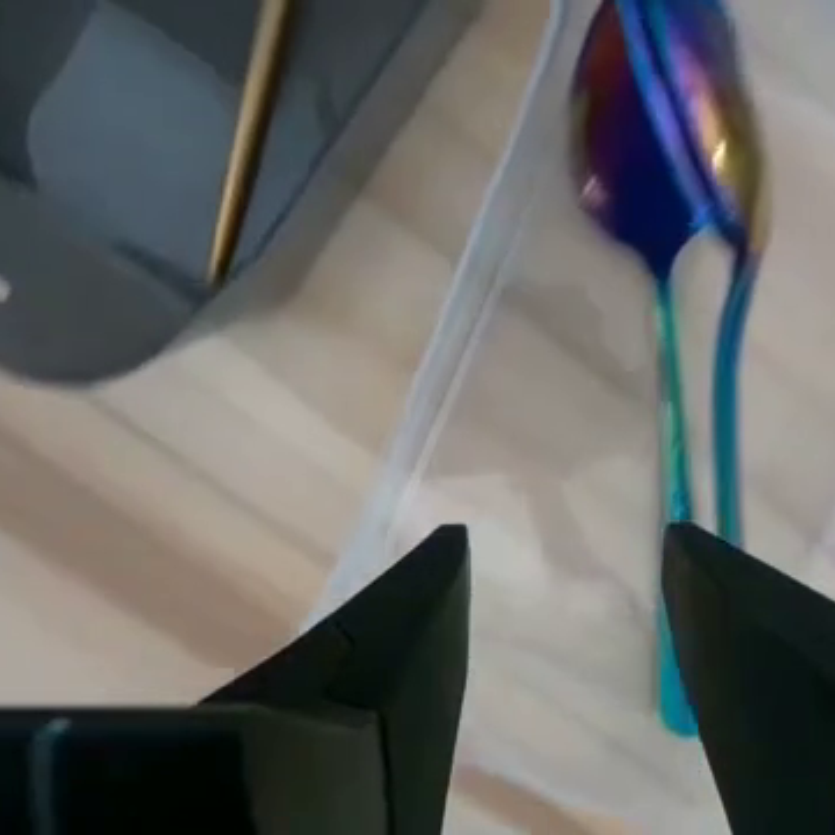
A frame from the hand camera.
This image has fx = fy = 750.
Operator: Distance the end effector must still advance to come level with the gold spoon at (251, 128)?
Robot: 12.8 cm
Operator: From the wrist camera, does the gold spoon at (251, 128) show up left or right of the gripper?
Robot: left
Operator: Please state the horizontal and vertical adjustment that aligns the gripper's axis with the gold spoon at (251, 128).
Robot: left by 8.1 cm, up by 5.9 cm
